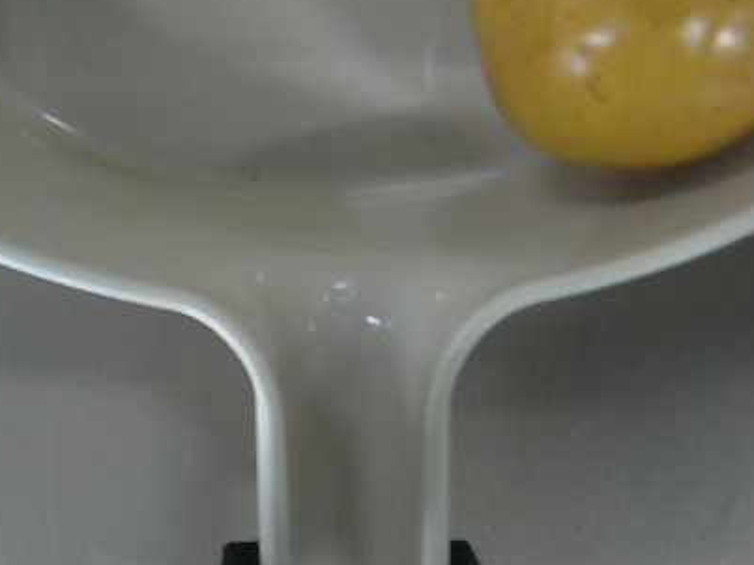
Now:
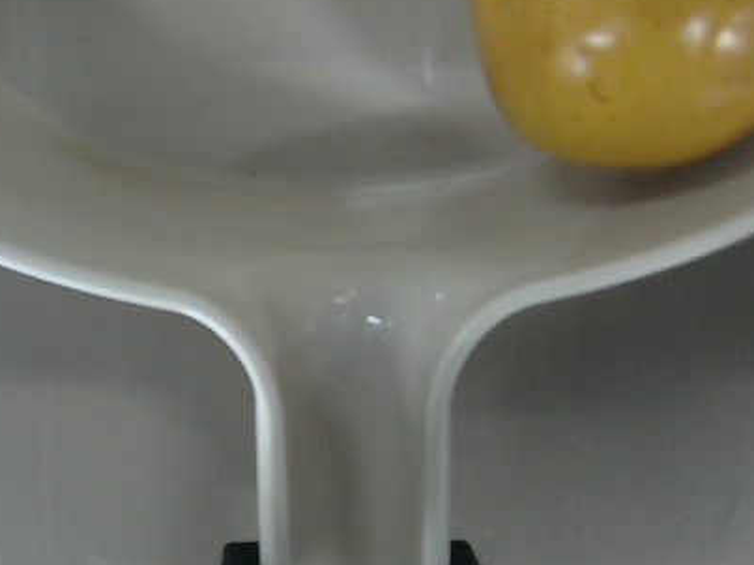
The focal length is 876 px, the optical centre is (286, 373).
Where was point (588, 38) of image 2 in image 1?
[587, 37]
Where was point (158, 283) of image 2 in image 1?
[159, 280]
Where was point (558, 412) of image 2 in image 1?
[557, 410]
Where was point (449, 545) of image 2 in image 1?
on the gripper
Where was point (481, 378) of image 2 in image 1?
[481, 376]
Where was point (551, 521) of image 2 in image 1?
[550, 518]
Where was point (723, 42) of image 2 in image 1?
[722, 41]
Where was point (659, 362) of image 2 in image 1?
[658, 359]
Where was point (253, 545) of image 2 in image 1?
on the gripper
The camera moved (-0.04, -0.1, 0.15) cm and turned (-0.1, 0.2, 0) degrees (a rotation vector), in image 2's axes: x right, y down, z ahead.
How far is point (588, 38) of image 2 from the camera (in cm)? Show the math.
Match in image 1: (587, 37)
Lens distortion: small
With the camera's turn undone = (587, 37) rotated by (0.1, -0.2, 0) degrees = (584, 36)
Disparity in x = 584 - 588 = -4 px, too small to triangulate
Depth ≈ 13.3 cm
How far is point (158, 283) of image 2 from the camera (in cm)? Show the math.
Match in image 1: (159, 280)
Lens distortion: small
With the camera's turn undone = (159, 280) rotated by (0.1, -0.2, 0) degrees = (156, 278)
Disparity in y = 278 - 283 = -5 px, too small to triangulate
Depth ≈ 14.3 cm
